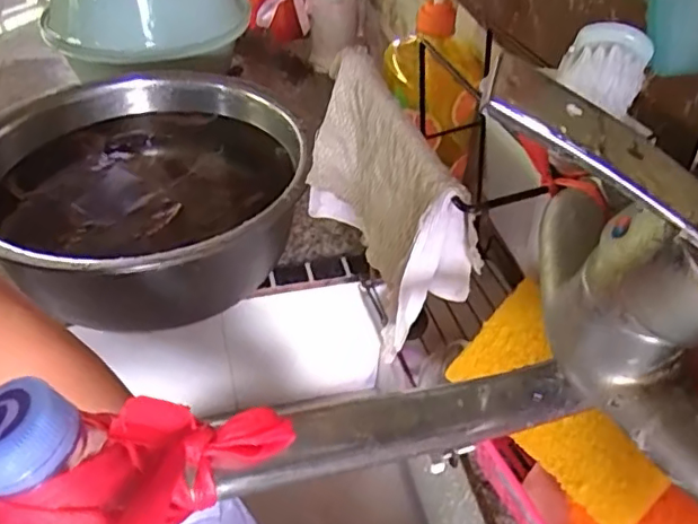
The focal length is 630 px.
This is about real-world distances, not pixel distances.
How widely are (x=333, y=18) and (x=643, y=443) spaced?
0.86 meters

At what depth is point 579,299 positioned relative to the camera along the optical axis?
0.24 metres

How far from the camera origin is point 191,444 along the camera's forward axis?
202 millimetres

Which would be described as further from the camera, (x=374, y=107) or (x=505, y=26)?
(x=505, y=26)

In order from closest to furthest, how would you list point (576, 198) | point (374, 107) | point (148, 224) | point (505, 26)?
1. point (576, 198)
2. point (374, 107)
3. point (505, 26)
4. point (148, 224)

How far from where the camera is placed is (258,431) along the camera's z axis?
0.687ft

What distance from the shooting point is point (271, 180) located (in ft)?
2.19

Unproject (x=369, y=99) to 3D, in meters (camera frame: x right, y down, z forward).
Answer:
(0.013, -0.105, 0.408)

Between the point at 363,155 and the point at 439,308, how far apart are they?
0.21 meters

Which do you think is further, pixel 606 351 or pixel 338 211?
pixel 338 211

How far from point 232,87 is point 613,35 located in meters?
0.50

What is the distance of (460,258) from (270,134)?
39.5 centimetres

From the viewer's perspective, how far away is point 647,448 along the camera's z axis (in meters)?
0.23

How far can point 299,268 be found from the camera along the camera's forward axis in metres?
0.69

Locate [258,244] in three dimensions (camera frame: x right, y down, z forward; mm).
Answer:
(-89, -17, 619)

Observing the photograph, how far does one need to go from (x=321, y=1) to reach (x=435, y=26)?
1.392 feet

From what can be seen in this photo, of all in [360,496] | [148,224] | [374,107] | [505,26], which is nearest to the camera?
[374,107]

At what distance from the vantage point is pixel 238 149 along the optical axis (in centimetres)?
70.5

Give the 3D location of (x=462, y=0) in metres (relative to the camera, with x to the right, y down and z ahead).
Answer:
(0.112, -0.258, 0.626)

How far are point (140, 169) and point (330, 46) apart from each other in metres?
0.44

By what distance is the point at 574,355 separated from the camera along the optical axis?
0.827ft

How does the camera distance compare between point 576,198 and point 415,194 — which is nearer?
point 576,198

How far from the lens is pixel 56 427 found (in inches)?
6.94
